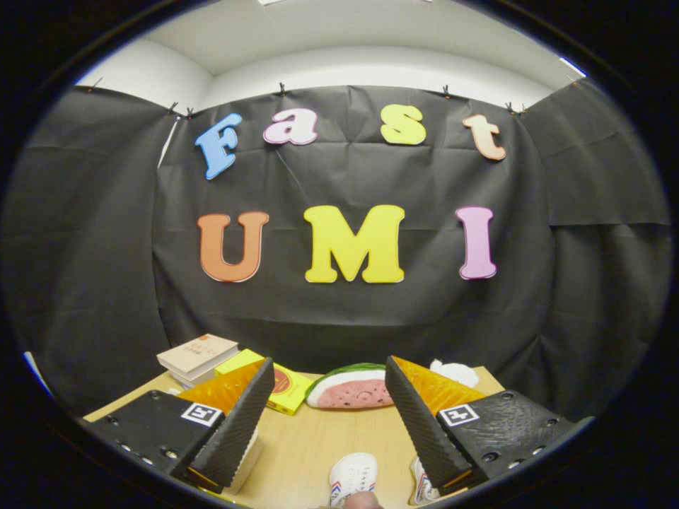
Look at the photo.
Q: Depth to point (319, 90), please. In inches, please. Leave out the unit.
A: 32.1
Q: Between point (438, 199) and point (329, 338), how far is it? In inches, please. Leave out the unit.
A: 28.3
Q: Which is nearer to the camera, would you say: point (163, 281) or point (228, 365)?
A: point (228, 365)
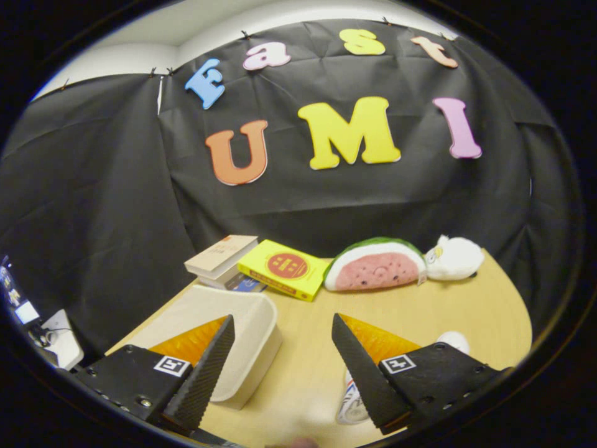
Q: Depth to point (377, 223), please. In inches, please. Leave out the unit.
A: 29.8
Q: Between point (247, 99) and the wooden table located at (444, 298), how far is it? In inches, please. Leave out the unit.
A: 45.1
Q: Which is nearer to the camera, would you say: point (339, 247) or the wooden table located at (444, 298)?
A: wooden table located at (444, 298)
